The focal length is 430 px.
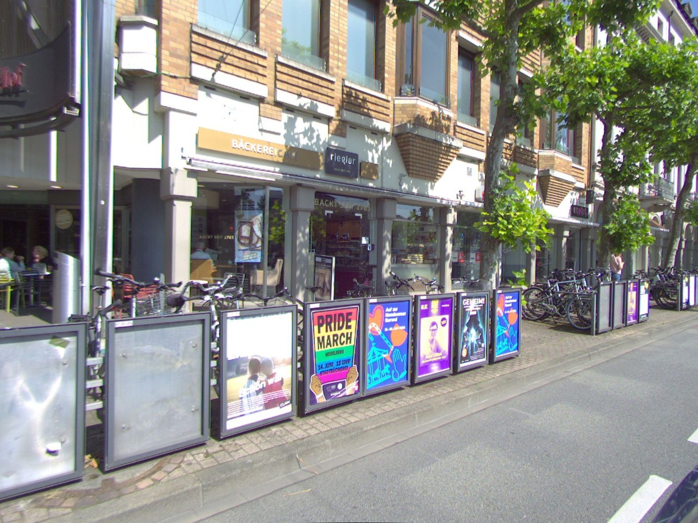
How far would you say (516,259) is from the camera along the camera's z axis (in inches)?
629

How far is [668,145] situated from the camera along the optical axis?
47.1ft

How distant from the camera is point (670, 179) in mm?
22091

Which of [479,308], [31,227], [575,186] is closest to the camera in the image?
[479,308]

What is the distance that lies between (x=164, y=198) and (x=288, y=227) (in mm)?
2573

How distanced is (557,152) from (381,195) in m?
8.59

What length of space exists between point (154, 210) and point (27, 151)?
295 centimetres

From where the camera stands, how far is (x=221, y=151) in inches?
315

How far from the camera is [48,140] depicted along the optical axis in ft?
29.9

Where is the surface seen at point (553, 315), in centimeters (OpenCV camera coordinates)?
(467, 119, 980)

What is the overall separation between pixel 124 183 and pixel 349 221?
7.73 metres

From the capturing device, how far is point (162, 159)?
7641mm

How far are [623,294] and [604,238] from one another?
12.3 feet

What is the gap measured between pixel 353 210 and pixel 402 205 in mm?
1550

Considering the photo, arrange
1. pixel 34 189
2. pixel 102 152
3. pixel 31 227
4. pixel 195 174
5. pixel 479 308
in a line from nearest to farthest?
1. pixel 479 308
2. pixel 102 152
3. pixel 195 174
4. pixel 34 189
5. pixel 31 227

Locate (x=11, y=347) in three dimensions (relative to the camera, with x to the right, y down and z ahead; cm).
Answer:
(-444, 108, 580)

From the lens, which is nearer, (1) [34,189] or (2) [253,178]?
(2) [253,178]

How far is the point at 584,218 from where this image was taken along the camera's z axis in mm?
18225

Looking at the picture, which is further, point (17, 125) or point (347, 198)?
point (347, 198)

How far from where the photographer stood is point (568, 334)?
790 centimetres

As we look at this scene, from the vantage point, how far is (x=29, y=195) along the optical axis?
10683 millimetres

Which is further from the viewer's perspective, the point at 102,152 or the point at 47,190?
the point at 47,190

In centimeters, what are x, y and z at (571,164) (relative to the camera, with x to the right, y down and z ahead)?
(843, -356, 1618)
